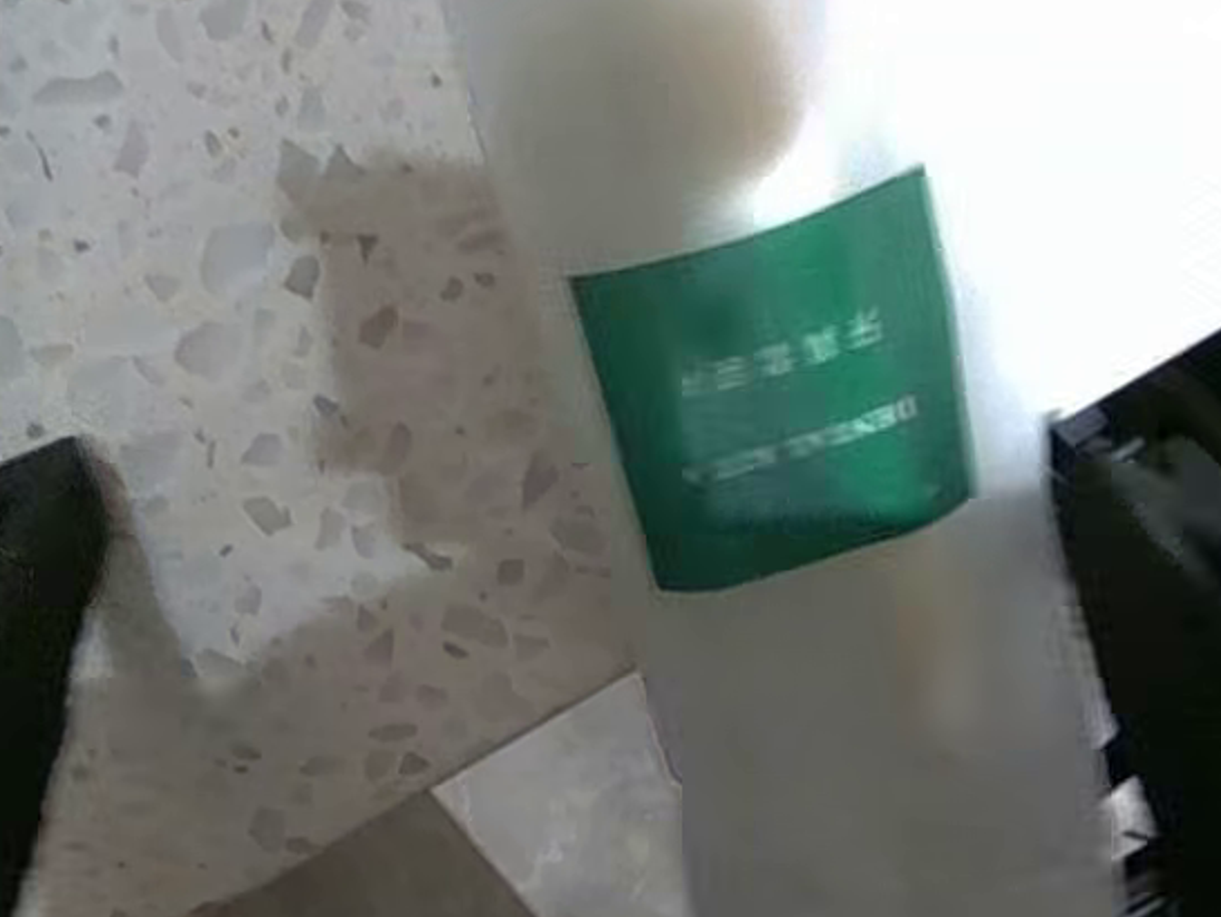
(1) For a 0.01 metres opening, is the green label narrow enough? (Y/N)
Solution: N
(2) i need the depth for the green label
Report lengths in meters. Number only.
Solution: 0.112
